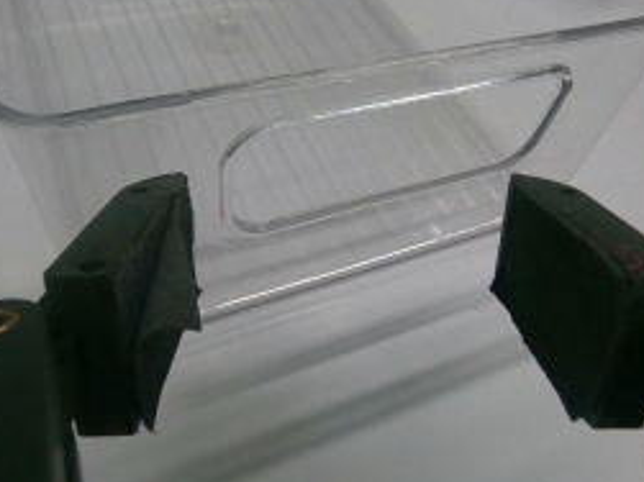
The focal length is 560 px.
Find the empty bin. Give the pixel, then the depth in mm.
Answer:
(316,162), 195 mm

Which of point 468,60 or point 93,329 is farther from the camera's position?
point 468,60

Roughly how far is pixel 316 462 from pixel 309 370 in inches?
0.97

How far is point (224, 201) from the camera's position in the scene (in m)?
0.114

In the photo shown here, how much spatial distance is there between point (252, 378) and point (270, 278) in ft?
0.102

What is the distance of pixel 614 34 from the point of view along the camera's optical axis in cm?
12.6

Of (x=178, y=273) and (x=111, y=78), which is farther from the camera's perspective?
(x=111, y=78)

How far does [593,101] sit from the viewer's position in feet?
0.479

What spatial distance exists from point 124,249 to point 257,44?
0.173 metres

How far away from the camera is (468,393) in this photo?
0.504 ft

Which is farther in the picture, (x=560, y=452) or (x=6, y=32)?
(x=6, y=32)

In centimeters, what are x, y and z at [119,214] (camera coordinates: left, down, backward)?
(3.3, -0.4, -9.0)

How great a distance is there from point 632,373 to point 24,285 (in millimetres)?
149

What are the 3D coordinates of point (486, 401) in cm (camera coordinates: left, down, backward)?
(-4.5, 4.4, -15.3)

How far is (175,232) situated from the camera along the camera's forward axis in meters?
0.093

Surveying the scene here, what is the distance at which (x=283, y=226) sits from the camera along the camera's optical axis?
142mm

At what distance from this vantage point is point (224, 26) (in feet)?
0.776

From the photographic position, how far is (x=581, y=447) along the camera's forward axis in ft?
0.490
